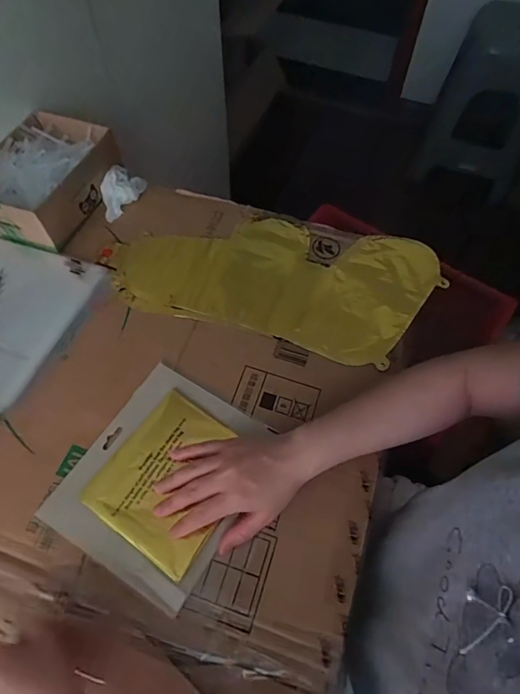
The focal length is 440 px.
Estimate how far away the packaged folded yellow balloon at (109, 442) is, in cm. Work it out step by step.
Edge pixels: (226, 403), (105, 569)
Real size ≈ 20.7 cm
Size in pixels = √((226 − 105)² + (569 − 403)²) = 205 px
Depth = focal length × real size / size in pixels = 440 × 20.7 / 205 = 44.4 cm
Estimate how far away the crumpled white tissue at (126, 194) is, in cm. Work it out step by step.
Edge pixels: (143, 179), (108, 222)
Real size ≈ 8.0 cm
Size in pixels = √((143 − 108)² + (222 − 179)²) = 55 px
Depth = focal length × real size / size in pixels = 440 × 8.0 / 55 = 64.0 cm
